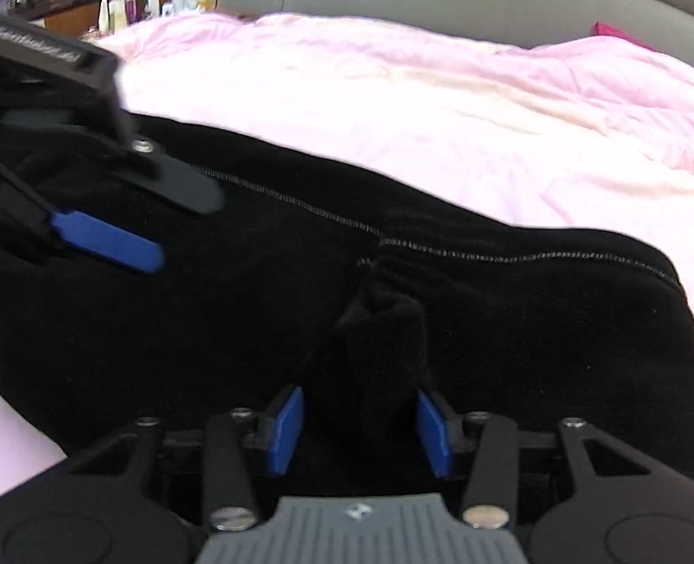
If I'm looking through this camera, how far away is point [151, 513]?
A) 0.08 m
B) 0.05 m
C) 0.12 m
B
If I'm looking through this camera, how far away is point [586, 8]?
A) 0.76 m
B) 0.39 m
A
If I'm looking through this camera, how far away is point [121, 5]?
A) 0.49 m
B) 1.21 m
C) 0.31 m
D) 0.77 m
B
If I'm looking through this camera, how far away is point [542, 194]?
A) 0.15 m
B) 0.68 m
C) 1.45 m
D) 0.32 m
D
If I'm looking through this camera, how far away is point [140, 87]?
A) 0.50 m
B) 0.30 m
A
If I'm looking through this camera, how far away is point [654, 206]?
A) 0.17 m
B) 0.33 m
B
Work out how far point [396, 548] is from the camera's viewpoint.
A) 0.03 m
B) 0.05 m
B
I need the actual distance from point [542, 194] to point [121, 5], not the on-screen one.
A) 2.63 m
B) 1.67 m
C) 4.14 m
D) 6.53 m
B
